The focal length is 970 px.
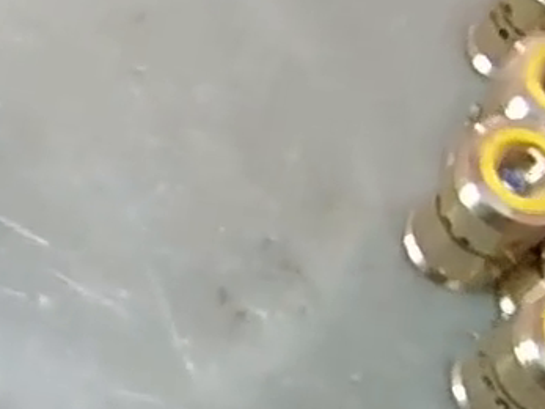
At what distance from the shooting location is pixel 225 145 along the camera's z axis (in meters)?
0.417

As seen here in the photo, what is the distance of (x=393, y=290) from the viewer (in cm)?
40.2

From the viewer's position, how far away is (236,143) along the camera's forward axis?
419 mm

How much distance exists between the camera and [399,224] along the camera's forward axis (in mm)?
409

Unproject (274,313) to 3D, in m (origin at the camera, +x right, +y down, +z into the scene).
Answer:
(0.000, 0.042, 0.389)

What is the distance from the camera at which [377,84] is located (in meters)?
0.436

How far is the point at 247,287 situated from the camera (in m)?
0.393

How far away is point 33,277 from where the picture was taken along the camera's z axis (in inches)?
14.75

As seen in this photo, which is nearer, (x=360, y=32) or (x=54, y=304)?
(x=54, y=304)

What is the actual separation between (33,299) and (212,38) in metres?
0.145

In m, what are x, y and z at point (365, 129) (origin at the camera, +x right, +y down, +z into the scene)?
(0.039, -0.032, 0.426)

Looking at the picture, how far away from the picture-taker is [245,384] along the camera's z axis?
374mm

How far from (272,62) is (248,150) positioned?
4.5 centimetres

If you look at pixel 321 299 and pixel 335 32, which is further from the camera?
pixel 335 32

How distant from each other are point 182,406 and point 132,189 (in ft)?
0.296

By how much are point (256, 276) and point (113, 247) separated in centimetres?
5.8

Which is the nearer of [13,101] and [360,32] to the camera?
[13,101]

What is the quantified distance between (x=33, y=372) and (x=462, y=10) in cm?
25.0

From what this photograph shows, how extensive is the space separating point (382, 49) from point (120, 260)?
155 millimetres

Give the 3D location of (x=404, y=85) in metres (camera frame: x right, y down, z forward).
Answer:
(0.057, -0.052, 0.435)

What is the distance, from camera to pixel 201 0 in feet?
1.453
